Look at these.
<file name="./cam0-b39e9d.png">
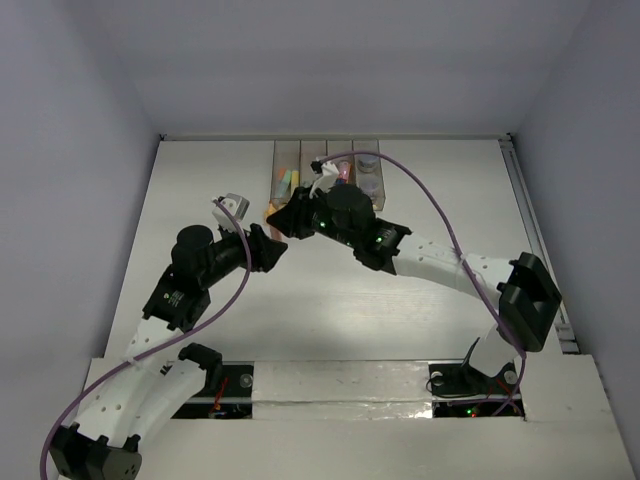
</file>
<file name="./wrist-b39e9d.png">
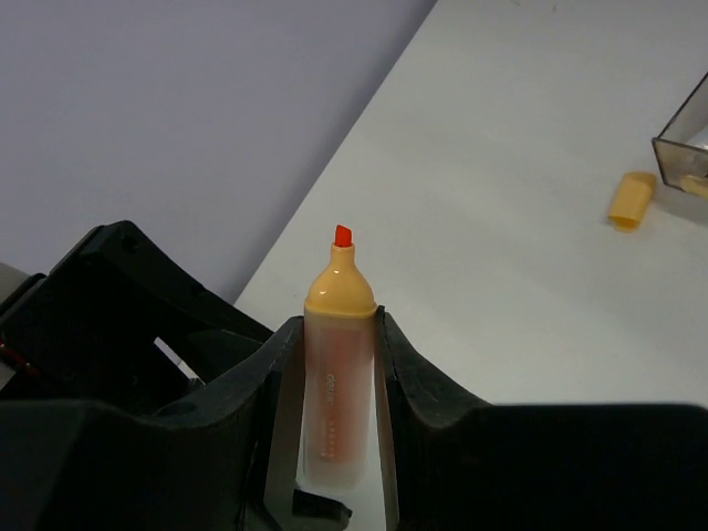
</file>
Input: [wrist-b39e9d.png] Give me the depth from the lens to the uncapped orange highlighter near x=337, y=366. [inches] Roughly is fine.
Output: 6
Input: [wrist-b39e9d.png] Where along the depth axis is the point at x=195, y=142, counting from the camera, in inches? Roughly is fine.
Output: 21
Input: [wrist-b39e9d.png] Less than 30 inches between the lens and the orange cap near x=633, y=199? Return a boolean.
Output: True
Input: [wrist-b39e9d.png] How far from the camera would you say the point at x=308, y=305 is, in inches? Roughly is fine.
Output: 6
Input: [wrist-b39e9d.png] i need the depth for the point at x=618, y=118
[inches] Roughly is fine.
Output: 15
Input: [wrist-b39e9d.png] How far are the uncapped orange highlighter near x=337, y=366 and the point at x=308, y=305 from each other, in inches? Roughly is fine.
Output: 1
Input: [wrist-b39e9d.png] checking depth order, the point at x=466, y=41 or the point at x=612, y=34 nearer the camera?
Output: point at x=612, y=34
